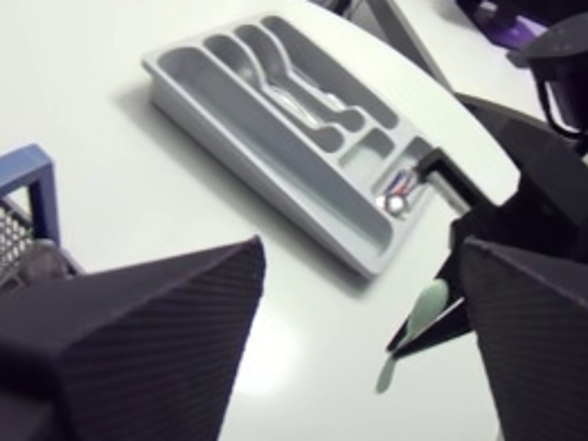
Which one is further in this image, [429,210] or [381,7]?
[381,7]

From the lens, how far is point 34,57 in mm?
551

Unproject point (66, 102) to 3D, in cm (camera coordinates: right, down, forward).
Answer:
(-26.4, -12.3, 53.5)

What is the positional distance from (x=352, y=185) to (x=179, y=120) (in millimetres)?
214

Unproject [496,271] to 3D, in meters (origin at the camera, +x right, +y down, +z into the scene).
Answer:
(0.035, 0.010, 0.086)

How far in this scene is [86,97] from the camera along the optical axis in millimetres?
552

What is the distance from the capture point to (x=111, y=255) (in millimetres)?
453

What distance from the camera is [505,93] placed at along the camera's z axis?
106.9 cm

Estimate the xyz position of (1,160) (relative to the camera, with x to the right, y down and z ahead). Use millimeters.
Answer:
(-143, -22, 218)

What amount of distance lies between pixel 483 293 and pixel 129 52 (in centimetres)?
63.8

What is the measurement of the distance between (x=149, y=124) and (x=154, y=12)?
9.78 inches

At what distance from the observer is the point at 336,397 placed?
45.6 centimetres

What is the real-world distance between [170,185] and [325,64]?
33.7 centimetres

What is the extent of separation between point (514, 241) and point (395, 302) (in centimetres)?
31.0

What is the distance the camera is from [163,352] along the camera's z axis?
0.228 feet

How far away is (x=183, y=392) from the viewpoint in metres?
0.077

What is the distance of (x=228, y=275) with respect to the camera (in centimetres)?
9.2

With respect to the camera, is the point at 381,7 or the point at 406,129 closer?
the point at 406,129

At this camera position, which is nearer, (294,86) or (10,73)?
(10,73)

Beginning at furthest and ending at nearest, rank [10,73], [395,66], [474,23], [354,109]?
[474,23], [395,66], [354,109], [10,73]

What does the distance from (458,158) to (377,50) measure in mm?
284

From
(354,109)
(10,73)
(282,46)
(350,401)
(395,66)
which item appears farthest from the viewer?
(395,66)

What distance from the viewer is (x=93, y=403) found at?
54 millimetres
